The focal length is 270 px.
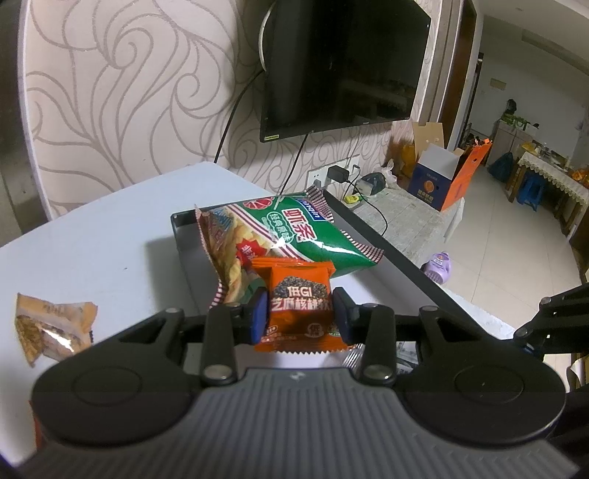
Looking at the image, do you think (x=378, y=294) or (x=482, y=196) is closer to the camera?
(x=378, y=294)

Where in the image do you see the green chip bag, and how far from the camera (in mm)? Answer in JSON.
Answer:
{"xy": [291, 235], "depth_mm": 190}

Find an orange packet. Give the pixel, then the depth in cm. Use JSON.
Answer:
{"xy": [299, 305], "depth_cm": 13.3}

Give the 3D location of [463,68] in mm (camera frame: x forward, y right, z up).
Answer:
(2067, 1668, 1606)

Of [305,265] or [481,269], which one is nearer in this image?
[305,265]

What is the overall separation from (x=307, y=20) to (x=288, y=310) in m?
0.57

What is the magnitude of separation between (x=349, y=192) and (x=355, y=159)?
155 millimetres

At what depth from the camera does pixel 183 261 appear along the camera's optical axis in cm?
20.1

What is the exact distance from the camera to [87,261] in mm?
215

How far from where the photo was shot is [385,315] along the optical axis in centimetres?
9.1

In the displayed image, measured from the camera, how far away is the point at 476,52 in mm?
2163

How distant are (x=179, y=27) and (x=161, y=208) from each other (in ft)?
1.10

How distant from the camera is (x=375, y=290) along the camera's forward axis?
23.9 cm

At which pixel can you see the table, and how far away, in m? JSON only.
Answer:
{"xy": [110, 227], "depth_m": 0.261}

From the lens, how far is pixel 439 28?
3.787ft

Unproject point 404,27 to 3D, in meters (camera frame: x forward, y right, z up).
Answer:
(0.737, 0.375, 0.713)

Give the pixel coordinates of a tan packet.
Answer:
[51,324]

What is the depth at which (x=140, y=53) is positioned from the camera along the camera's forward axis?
1.096 ft

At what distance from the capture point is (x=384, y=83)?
82.2 cm

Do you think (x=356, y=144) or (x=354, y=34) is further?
(x=356, y=144)

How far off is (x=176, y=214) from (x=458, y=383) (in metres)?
0.24
